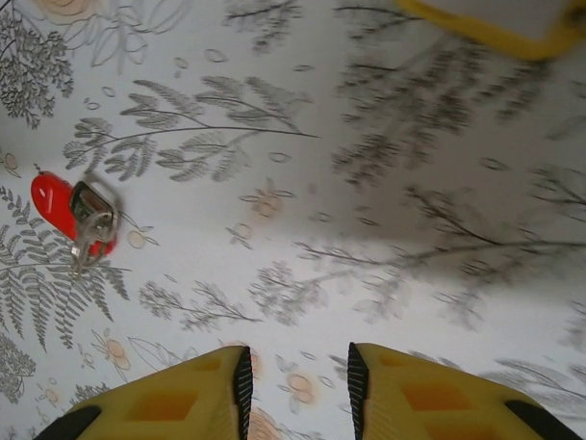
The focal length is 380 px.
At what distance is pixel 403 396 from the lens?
0.225ft

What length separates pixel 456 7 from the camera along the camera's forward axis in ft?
0.292

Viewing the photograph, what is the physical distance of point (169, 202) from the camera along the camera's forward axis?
14.2 cm

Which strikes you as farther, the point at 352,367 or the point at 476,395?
the point at 352,367

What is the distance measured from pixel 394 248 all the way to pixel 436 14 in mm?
64

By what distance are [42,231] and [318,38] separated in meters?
0.156

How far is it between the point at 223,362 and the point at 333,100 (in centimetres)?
7.5

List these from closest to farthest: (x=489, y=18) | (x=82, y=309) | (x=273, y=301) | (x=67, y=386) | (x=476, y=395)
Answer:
(x=476, y=395) < (x=489, y=18) < (x=273, y=301) < (x=82, y=309) < (x=67, y=386)

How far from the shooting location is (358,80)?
0.103m

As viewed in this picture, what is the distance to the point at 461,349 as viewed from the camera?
0.117 meters

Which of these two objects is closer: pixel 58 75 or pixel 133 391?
pixel 133 391

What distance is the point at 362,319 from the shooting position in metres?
0.127

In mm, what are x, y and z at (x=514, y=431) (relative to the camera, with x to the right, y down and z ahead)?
(33, 31, 55)

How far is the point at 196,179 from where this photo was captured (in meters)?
0.134

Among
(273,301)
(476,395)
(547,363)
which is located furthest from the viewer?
(273,301)

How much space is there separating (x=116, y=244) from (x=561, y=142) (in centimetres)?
16.0

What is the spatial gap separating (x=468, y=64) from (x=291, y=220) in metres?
0.067

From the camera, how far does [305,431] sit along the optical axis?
0.154 m

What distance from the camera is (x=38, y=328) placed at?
8.12 inches

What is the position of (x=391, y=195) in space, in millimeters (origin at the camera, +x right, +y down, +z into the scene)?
(29, -7, 110)

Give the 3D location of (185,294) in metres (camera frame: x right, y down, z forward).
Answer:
(-0.044, 0.030, 0.154)

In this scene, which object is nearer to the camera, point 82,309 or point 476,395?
point 476,395

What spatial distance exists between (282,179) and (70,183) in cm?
9.9
